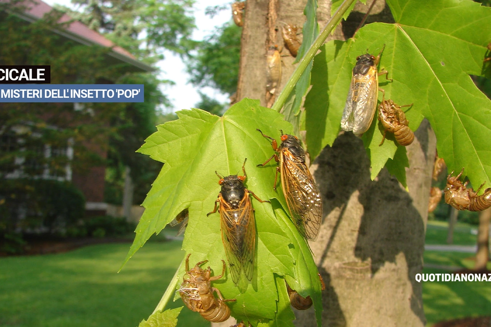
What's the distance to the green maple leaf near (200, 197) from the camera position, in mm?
208 mm.
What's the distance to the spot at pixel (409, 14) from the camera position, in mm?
228 mm.
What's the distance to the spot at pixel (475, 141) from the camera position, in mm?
216 mm.
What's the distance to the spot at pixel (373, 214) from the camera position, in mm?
272 mm.
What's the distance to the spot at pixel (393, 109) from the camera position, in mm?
221 mm.
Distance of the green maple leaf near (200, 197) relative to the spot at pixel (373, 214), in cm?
9.7 cm.
